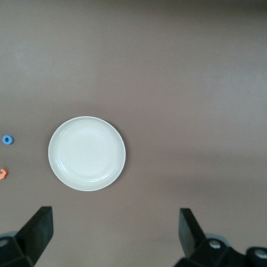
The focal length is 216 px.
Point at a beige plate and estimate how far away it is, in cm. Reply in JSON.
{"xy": [87, 153], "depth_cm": 57.3}
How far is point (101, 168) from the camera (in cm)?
58.0
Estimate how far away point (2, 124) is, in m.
0.563
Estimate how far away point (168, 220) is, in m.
0.609
